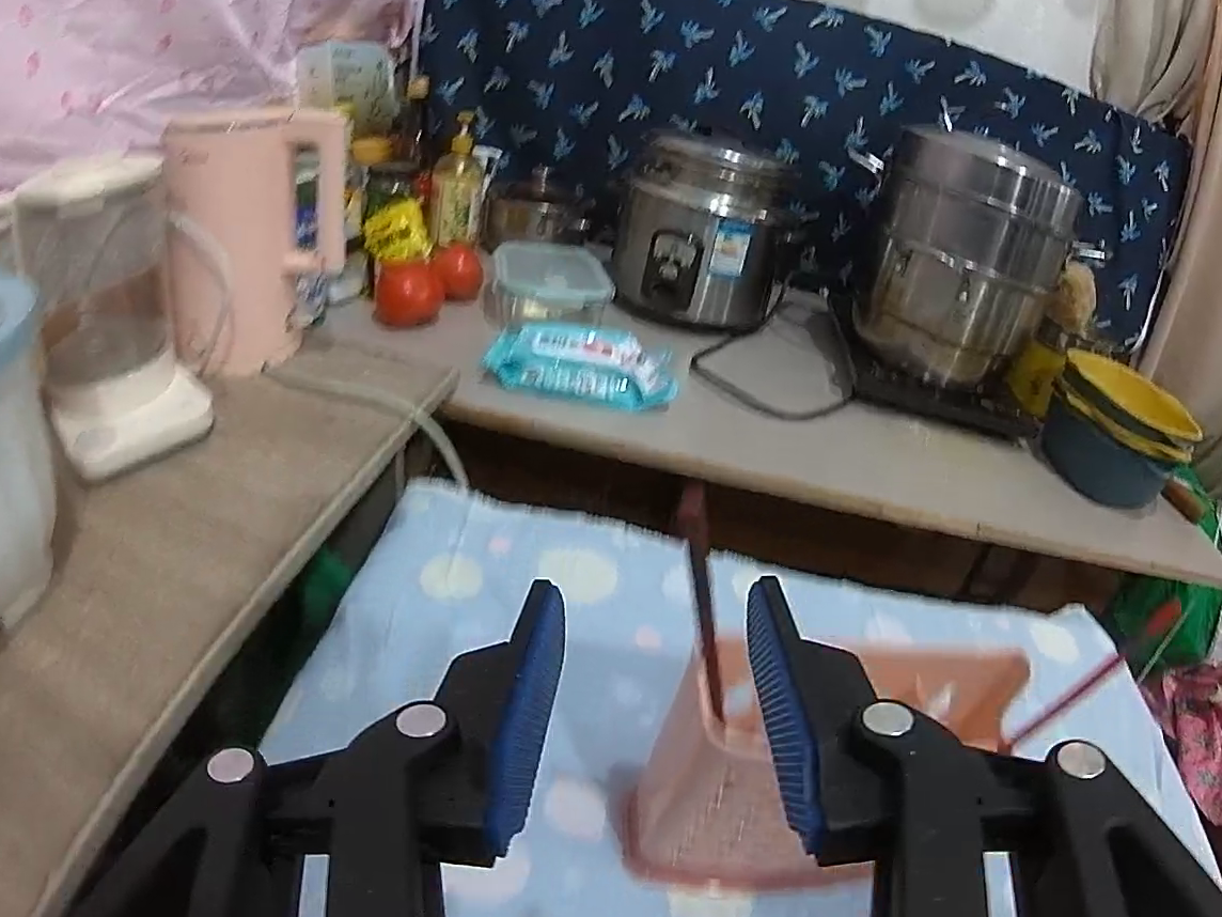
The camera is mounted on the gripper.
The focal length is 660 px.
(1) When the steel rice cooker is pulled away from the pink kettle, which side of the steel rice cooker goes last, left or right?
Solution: Left
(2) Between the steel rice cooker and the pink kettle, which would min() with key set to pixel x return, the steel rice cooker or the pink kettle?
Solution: The pink kettle
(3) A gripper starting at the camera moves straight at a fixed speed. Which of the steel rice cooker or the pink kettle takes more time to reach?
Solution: The steel rice cooker
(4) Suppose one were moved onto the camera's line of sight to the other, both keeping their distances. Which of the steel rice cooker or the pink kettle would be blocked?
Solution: The steel rice cooker
